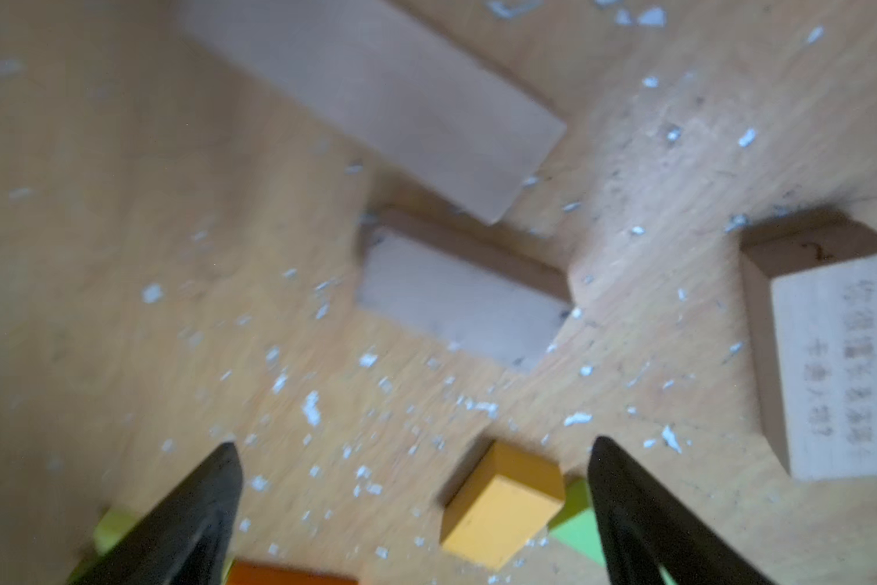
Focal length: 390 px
With 50 mm more along my pointing direction, would I still be short of the plain pale block @ (471, 295)?
No.
How far above or below the gripper's pointing line does the plain pale block @ (471, 295) sit in the in-hand camera? (Unit: mm) Leave out the unit. Positive means down.
-24
i need the depth for the yellow block @ (510, 496)
(Unit: mm) Leave out the unit.
146
